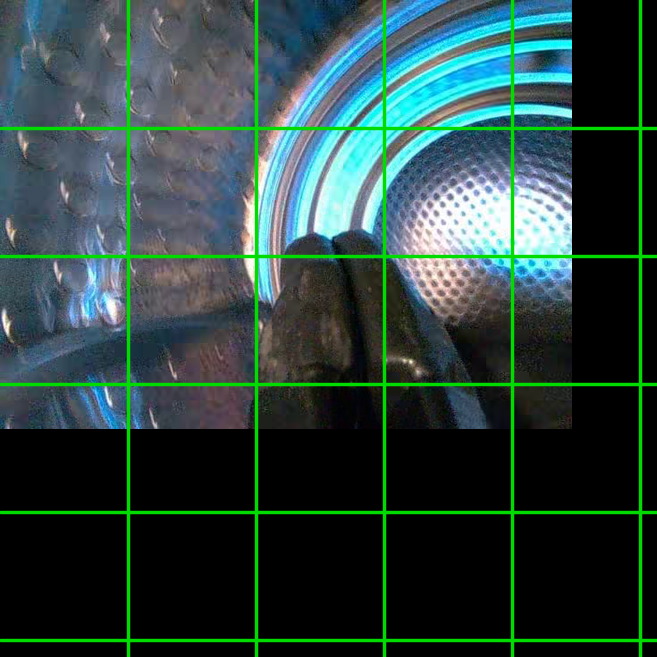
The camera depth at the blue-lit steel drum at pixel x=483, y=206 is 43.1 centimeters.
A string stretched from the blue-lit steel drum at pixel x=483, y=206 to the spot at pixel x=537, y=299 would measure 11.5 centimeters.
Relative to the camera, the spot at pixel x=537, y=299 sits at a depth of 39.3 centimeters.
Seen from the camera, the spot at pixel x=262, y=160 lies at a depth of 48.5 centimeters.
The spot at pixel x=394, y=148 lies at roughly 49.7 centimeters from the camera.
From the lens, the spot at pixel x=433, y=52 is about 44.0 centimeters away.
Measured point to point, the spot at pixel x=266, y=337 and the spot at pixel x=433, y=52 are 47.1 centimeters apart.
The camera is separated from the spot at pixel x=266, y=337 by 6.4 centimeters.
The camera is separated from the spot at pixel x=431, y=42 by 43.5 centimeters.
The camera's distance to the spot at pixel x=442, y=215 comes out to 45.4 centimeters.
